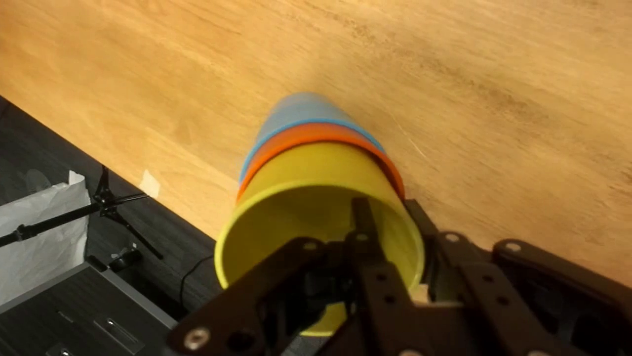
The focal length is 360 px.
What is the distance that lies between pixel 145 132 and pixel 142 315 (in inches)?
50.46

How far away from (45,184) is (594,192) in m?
2.108

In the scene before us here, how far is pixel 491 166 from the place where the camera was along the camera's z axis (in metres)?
0.223

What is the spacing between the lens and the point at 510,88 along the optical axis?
20.6 cm

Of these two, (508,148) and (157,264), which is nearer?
(508,148)

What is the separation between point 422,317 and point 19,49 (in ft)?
1.561

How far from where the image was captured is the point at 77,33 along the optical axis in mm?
336

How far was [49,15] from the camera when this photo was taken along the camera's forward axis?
1.129 feet

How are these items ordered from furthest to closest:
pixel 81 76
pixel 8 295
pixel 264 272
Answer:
pixel 8 295 → pixel 81 76 → pixel 264 272

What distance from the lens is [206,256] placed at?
4.714 ft

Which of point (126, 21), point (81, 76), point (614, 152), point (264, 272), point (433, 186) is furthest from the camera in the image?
point (81, 76)

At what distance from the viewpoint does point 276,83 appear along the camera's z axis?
0.875ft

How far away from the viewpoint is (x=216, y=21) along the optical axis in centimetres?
27.2

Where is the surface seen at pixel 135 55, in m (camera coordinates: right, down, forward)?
(-0.158, -0.108, 0.315)

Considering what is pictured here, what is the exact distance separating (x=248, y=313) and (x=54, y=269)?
77.90 inches

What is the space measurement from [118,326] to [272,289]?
1.481 m

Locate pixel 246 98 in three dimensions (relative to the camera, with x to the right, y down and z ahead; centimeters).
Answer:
(-5.5, -6.4, 28.1)

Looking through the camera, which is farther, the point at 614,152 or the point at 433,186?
the point at 433,186

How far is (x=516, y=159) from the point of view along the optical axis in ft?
0.708

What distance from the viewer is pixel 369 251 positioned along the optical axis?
4.63 inches

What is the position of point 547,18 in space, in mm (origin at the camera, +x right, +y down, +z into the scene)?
(120, -85, 189)

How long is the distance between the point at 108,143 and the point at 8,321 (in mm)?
1234

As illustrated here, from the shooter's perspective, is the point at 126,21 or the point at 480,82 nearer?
the point at 480,82
